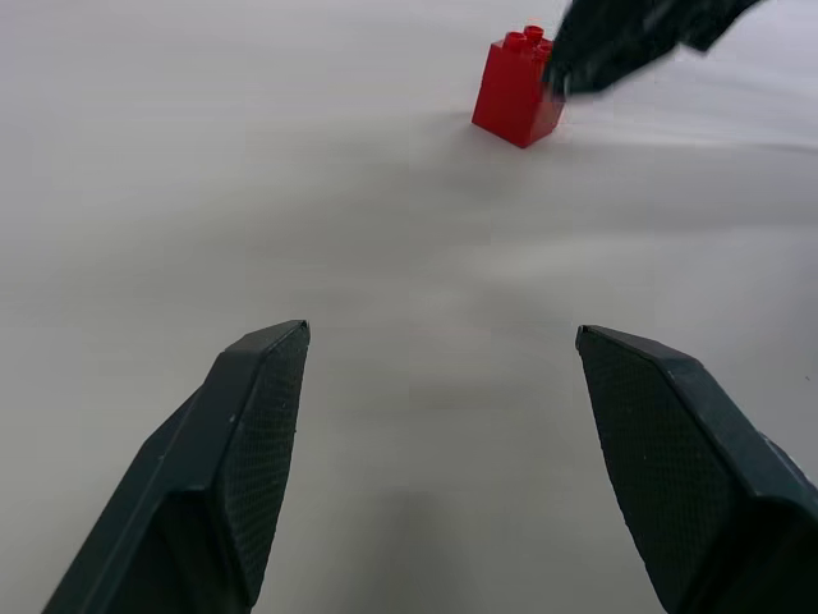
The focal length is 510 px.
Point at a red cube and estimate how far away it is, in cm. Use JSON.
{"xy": [519, 91], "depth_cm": 22.9}
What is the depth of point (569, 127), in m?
0.25
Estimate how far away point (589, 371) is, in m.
0.10
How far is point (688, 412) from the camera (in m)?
0.07
